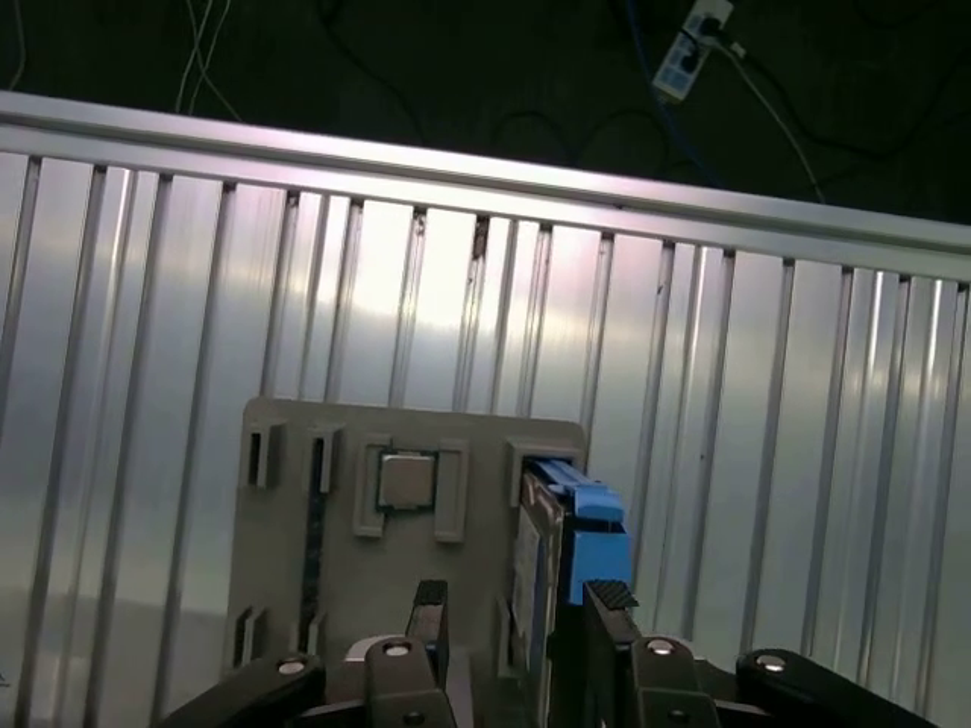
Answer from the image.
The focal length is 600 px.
What's the range from the camera to the small square silver chip?
35.5 cm.

The small square silver chip width?
3.1 cm.

